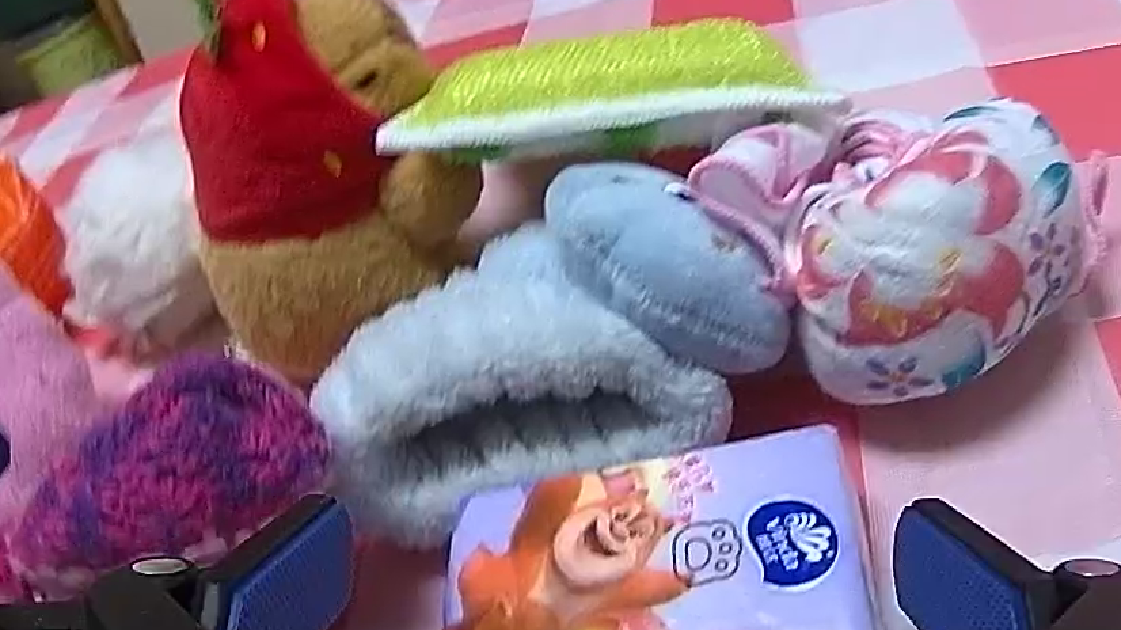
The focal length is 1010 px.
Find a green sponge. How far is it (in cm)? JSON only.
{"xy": [603, 87], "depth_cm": 19.2}
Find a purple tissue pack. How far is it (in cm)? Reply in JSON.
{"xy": [665, 606], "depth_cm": 14.0}
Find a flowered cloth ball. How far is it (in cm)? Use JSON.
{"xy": [937, 264], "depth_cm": 15.4}
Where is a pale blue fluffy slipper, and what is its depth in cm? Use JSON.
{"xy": [536, 388], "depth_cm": 17.4}
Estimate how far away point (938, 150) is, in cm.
16.2
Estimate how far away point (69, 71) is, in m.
1.519
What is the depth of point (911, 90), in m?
0.266
